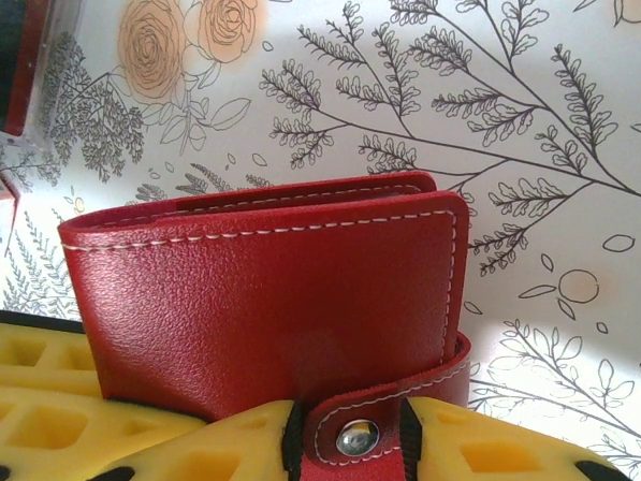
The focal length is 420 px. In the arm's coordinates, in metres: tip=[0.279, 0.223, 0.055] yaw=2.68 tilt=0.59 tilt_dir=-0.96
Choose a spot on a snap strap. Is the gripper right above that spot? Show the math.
Snap strap: pixel (370, 413)
Spot straight below the gripper: (352, 417)
Gap right in the picture ≈ 0.004 m
Gap up in the picture ≈ 0.002 m
Picture right, in the arm's axes = (cos(yaw), sin(yaw)) = (cos(2.68), sin(2.68)) = (-0.895, 0.445)
Picture up, in the arm's axes = (-sin(yaw), cos(yaw)) = (-0.445, -0.895)
Move = gap right × picture right + gap up × picture up = 0.004 × (-0.895, 0.445) + 0.002 × (-0.445, -0.895) = (-0.004, 0.000) m
Goal = tip + move = (0.279, 0.223) + (-0.004, 0.000) = (0.275, 0.223) m
Length of the move = √((-0.004)² + 0.000²) = 0.004 m
Lined up (within 0.02 m)? 0.004 < 0.02, so yes
